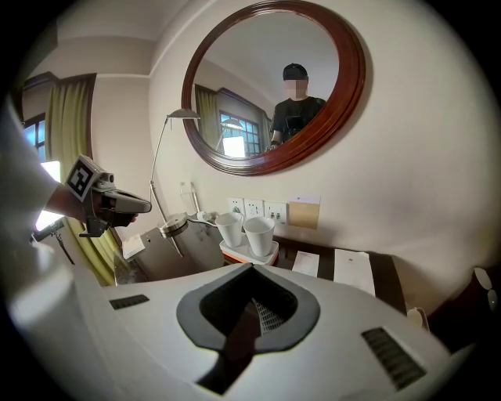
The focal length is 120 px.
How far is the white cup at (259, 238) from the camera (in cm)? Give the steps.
Actual size ≈ 11.0 cm
Endpoints: (259, 217), (259, 255)
Size in the image = 255 - 217 = 38 px
Distance = focal length × actual size / size in the image = 120 × 11.0 / 38 = 34.7 cm
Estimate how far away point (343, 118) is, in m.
0.21
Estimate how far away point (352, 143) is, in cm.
23.3
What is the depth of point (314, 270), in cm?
28.2
